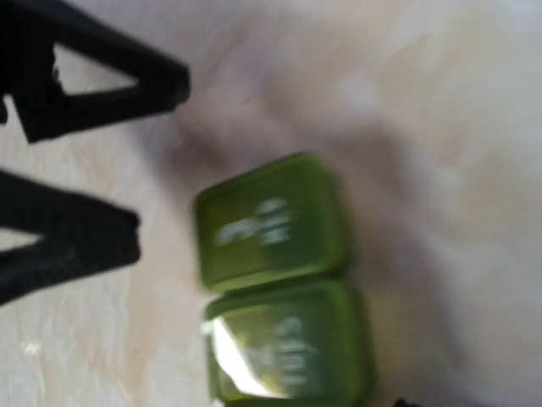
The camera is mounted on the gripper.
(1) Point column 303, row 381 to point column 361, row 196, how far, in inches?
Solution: 2.1 inches
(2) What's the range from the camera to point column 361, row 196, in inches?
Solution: 4.6 inches
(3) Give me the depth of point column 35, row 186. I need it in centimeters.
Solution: 8.7 centimeters
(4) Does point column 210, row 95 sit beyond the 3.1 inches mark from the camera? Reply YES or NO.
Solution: YES
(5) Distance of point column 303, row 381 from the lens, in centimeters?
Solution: 8.7 centimeters
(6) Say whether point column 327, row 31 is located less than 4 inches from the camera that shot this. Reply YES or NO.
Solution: NO
